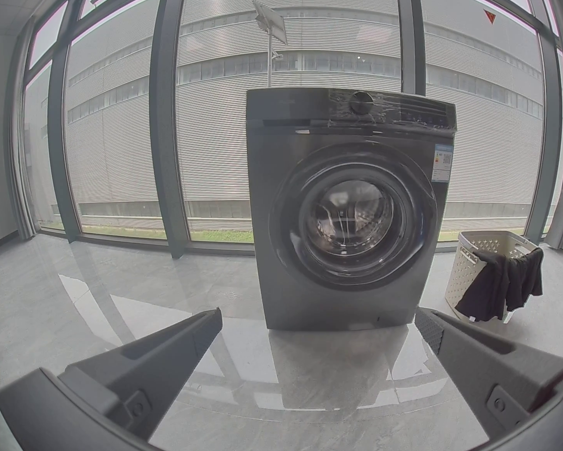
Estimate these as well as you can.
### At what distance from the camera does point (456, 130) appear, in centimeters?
38.5 cm

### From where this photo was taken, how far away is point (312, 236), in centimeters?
59.6 cm

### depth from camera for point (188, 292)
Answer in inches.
39.8 in

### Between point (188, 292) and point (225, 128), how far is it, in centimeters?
94.2 cm

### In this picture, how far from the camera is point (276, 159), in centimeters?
50.5 cm

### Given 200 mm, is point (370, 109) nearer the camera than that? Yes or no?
no

